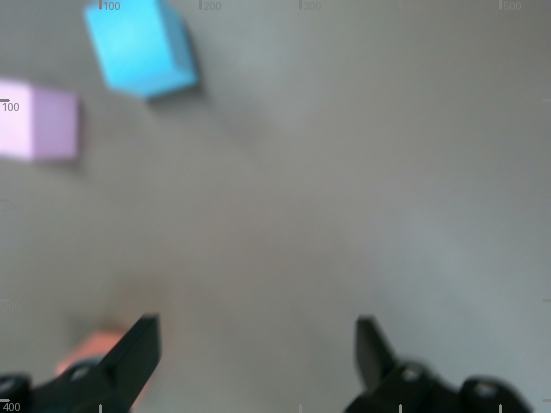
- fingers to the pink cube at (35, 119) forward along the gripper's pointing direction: 13.7 centimeters
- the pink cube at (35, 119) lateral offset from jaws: 20.2 centimeters to the left
